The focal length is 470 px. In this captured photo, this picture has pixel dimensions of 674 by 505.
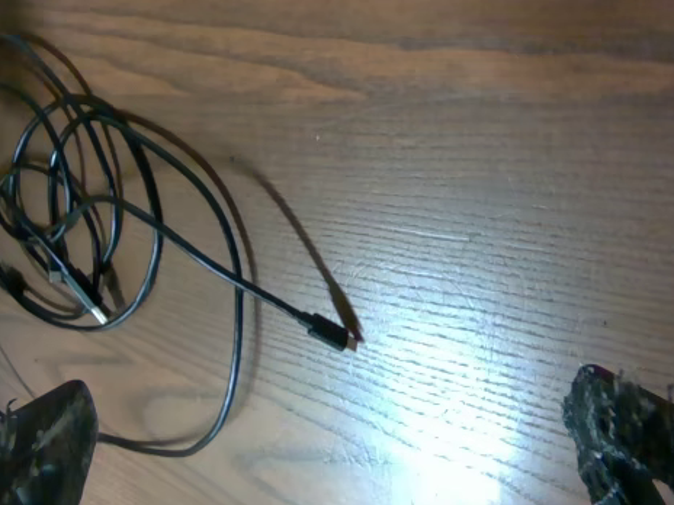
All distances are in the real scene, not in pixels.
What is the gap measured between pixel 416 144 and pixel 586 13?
0.074 m

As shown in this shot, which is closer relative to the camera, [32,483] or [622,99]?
[32,483]

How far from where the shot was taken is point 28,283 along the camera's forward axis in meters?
0.366

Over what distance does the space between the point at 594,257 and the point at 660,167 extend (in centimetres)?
3.8

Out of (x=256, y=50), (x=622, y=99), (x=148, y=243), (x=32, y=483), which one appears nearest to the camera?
(x=32, y=483)

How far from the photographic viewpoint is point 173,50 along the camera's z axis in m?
0.247

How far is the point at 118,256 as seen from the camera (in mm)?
307

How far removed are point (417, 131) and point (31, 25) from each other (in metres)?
0.267

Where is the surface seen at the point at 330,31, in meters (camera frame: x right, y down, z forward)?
(-0.003, -0.098, 0.207)

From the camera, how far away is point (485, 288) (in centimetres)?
20.4

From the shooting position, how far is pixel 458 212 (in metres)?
0.201

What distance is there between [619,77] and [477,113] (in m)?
0.049

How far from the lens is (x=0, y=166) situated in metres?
0.344

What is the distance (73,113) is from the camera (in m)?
0.296

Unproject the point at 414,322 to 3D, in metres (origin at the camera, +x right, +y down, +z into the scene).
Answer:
(0.036, 0.033, 0.222)

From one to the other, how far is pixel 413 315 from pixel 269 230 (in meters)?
0.086

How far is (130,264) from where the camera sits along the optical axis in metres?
0.304

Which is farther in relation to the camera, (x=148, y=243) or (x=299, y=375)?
(x=148, y=243)

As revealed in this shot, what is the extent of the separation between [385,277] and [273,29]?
0.128 m

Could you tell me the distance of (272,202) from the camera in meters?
0.242

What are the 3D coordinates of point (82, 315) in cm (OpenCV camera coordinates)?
(-18.8, 4.7, 33.9)

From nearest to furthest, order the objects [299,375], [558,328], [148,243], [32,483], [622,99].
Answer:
[32,483] → [622,99] → [558,328] → [299,375] → [148,243]
